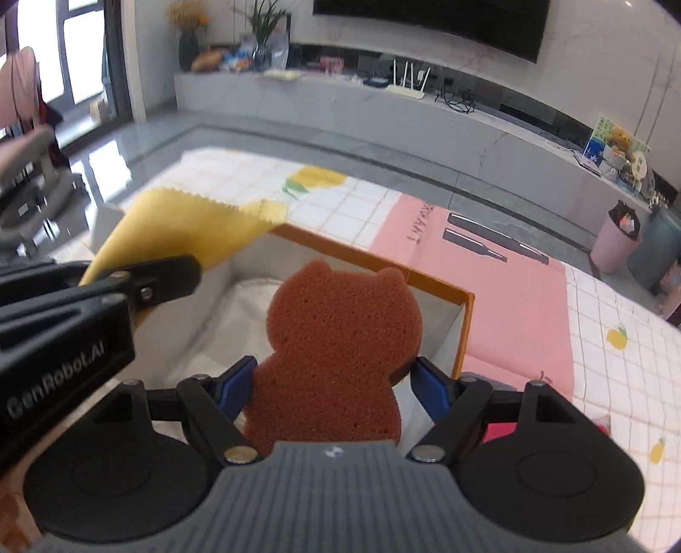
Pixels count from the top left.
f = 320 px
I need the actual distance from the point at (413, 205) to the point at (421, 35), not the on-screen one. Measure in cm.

roughly 143.6 centimeters

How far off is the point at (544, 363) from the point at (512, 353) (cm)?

roughly 4.5 centimeters

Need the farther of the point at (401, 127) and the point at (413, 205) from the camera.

the point at (401, 127)

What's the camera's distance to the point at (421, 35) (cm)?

roughly 122.4 centimeters

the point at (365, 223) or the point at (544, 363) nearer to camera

the point at (544, 363)

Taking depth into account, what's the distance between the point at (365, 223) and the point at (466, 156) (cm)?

roughly 124.9 centimeters

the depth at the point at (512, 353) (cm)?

roughly 30.4 centimeters

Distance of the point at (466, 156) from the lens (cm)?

roughly 137.3 centimeters

